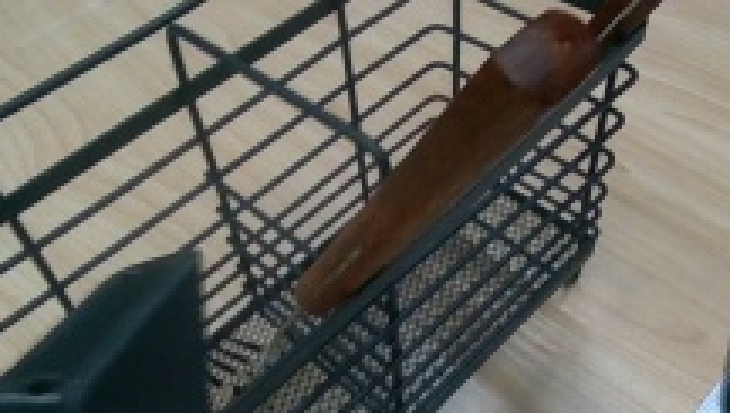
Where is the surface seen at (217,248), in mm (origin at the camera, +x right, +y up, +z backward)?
(-65, -19, -331)

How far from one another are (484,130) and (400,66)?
0.32 m

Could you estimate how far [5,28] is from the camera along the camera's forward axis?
46.9cm

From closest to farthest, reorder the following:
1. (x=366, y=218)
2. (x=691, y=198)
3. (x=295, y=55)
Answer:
1. (x=366, y=218)
2. (x=691, y=198)
3. (x=295, y=55)

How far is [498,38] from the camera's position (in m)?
0.42

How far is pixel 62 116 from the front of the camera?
0.41 metres

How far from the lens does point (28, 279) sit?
33.1 cm

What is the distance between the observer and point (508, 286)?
293mm

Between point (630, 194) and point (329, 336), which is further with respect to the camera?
point (630, 194)

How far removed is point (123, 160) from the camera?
37.7 cm

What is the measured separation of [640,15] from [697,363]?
14.5 cm

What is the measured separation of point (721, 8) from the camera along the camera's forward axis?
42.1 cm

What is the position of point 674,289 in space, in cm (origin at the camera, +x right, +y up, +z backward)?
(12.7, -3.4, -29.3)

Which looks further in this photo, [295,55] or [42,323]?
[295,55]

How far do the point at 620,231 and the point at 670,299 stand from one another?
0.130ft

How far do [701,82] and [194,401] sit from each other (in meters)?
0.36

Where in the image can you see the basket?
(238, 279)

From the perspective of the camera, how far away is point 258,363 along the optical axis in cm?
28.6
